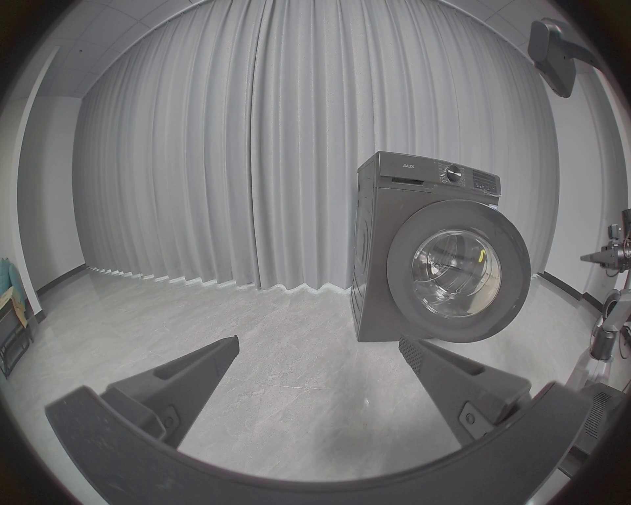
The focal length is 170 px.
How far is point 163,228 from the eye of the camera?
113.4cm

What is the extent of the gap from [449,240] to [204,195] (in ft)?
4.702

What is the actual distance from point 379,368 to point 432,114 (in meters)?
1.494

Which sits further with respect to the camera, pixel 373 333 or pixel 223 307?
pixel 223 307

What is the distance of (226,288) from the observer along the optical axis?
125.5cm

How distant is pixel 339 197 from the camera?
1.047 meters

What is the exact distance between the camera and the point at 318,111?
0.867 metres

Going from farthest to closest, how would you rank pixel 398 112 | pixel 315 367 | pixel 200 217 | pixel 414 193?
pixel 200 217
pixel 398 112
pixel 315 367
pixel 414 193

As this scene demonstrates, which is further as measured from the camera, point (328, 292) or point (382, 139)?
point (328, 292)

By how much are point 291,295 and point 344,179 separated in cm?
86.0

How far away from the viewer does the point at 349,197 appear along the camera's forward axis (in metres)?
1.014

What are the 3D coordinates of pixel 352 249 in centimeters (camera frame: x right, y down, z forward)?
(25.0, -1.7, 112.2)

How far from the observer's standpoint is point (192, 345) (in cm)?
70.2

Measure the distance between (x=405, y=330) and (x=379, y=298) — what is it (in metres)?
0.248

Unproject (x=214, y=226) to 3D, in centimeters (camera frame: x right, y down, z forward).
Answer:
(-71.8, -18.3, 111.2)

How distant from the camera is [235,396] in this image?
0.495 m

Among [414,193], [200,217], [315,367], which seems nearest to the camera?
[414,193]

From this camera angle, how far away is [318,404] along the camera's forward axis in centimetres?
49.0

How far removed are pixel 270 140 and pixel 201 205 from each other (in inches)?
26.37

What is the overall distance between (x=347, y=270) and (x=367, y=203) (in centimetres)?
62.4

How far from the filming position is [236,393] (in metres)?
0.510

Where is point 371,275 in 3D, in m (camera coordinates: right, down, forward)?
(0.223, 0.091, 0.641)

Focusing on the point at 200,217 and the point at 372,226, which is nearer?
the point at 372,226
